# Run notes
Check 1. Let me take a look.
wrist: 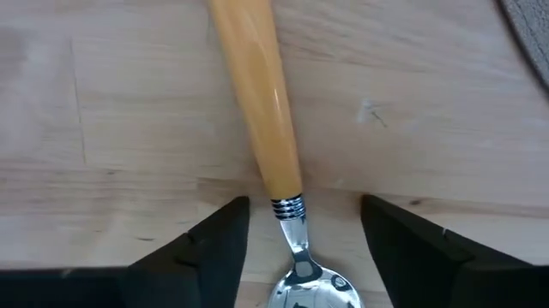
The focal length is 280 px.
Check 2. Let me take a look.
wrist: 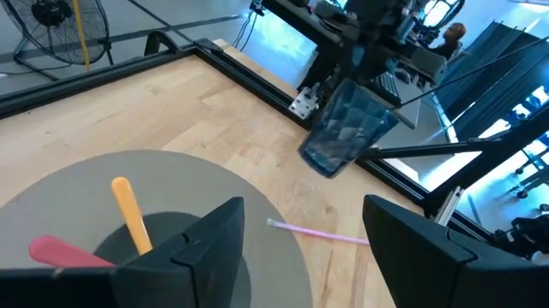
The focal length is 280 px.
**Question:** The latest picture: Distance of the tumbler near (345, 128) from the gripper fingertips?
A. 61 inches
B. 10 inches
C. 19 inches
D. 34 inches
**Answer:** B

